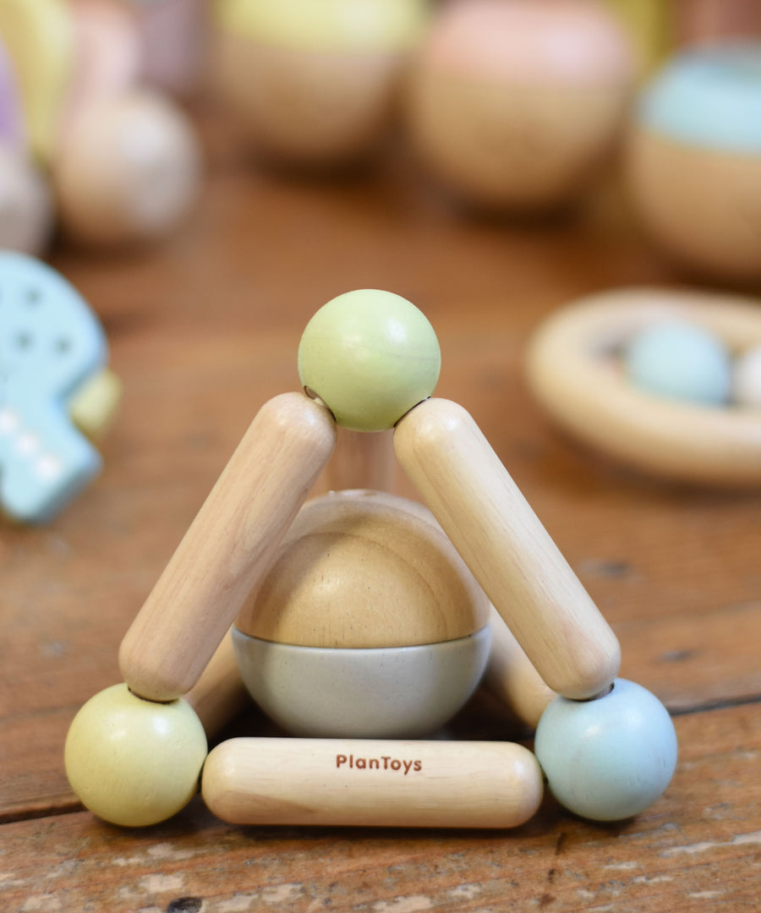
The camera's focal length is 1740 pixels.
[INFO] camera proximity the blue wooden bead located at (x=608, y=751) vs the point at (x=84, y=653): The blue wooden bead located at (x=608, y=751).
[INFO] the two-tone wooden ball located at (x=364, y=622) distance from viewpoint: 30.8 centimetres.
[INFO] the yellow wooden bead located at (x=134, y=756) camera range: 30.1 centimetres.
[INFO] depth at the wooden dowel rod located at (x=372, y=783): 30.3 centimetres.
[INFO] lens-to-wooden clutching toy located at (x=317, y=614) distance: 30.9 centimetres.
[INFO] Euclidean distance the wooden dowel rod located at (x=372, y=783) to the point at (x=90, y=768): 4.9 centimetres.
